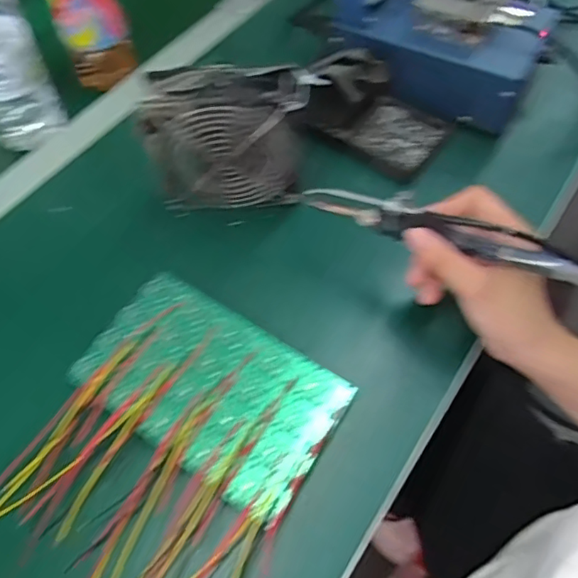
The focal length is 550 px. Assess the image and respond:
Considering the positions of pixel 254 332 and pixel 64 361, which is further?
pixel 64 361

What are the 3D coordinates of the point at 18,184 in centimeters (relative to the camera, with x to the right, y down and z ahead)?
(-24.7, -9.5, 48.3)

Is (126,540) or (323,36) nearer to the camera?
(126,540)

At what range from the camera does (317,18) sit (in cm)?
52.3

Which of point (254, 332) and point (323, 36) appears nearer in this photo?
point (254, 332)

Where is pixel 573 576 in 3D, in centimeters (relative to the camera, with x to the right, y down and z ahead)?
(12.2, 12.3, 26.3)

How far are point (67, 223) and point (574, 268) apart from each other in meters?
0.381

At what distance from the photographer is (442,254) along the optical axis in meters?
0.371

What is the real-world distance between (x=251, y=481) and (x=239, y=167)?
231mm

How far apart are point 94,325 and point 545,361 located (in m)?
0.343

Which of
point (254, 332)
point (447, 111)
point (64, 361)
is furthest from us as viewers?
point (447, 111)

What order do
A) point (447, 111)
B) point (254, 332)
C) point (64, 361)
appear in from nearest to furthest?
point (254, 332)
point (64, 361)
point (447, 111)

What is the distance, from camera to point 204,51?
1.993 ft

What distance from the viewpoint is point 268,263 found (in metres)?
0.468

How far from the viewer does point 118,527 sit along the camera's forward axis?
35.7cm

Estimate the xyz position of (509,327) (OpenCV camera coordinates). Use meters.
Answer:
(0.141, 0.024, 0.370)

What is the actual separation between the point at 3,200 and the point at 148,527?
0.305m

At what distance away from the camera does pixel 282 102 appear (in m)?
0.385

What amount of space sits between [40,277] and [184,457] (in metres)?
0.207

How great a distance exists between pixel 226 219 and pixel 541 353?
0.853 feet

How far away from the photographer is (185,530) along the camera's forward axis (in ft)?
1.157

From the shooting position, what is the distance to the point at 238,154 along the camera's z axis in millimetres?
425

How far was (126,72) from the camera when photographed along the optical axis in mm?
586
